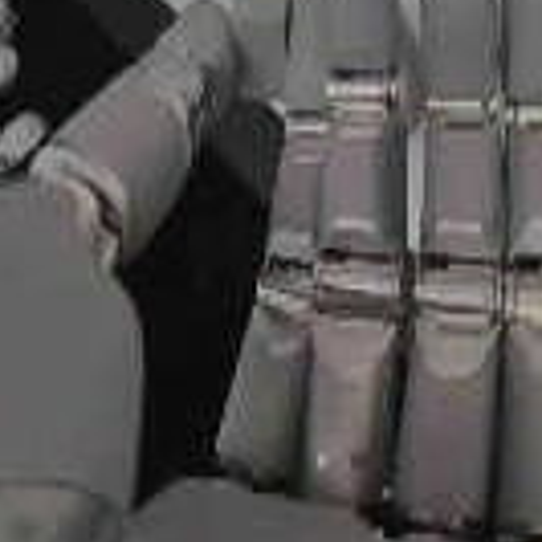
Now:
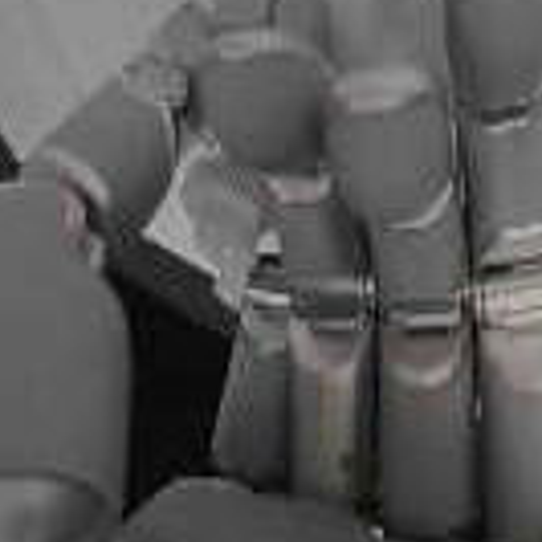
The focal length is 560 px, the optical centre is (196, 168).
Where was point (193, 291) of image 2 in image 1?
[266, 153]
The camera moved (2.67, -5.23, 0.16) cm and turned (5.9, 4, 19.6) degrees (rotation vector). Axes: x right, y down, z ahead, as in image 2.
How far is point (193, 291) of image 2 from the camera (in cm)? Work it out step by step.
In image 1: (266, 153)
Lens distortion: too large to triangulate
Depth ≈ 41.5 cm
